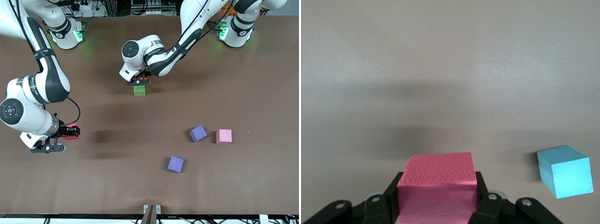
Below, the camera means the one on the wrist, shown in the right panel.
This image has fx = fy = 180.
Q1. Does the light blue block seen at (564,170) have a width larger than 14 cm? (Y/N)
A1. N.

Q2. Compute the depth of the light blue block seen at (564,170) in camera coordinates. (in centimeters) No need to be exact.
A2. 29

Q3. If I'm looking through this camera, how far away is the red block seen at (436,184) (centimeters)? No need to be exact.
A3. 13

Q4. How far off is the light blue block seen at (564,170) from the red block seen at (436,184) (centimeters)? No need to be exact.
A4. 25

